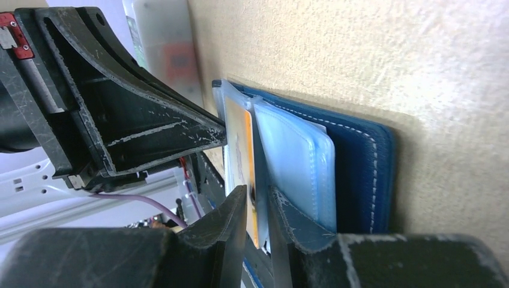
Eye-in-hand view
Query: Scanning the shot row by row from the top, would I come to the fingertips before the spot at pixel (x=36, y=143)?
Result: No.
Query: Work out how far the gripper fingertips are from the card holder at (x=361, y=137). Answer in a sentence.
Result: The card holder at (x=361, y=137) sits 8.2 cm from the gripper's fingertips.
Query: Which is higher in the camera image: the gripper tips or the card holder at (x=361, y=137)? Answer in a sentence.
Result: The card holder at (x=361, y=137) is higher in the camera image.
